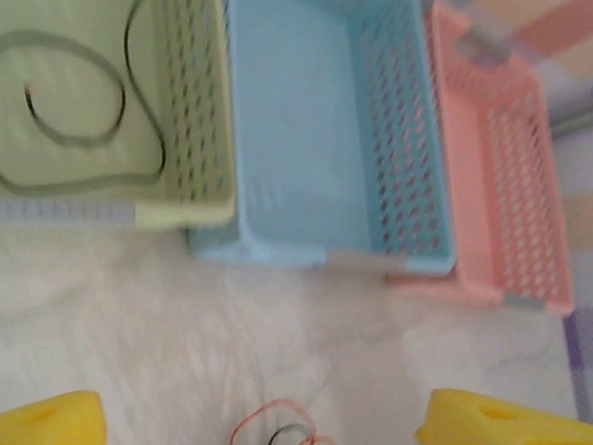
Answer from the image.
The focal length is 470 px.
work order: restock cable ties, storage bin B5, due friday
dist the spot at 579,372 to the green basket at 190,208? Use centimetres.
70.1 cm
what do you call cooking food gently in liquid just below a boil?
simmering
Is the spot at 574,336 farther from the camera than the spot at 43,313? (Y/N)
Y
For the spot at 579,372 and the spot at 506,419, how much farther from the camera is the first? Use centimetres.
63.2 cm
Depth comparison between the green basket at 190,208 and the spot at 60,402: which is farther?
The green basket at 190,208
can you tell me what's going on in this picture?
three plastic baskets, pale green, blue and pink, sit side by side on a light, wrinkled-looking surface. the green one has a dark wire or cable curled up in it, while the blue and pink ones look empty. yellow gripper fingers show in the bottom corners, with some thin red and dark wire between them.
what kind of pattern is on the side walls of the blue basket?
rows of small holes
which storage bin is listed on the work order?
it's bin B5.
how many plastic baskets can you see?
there are three baskets.
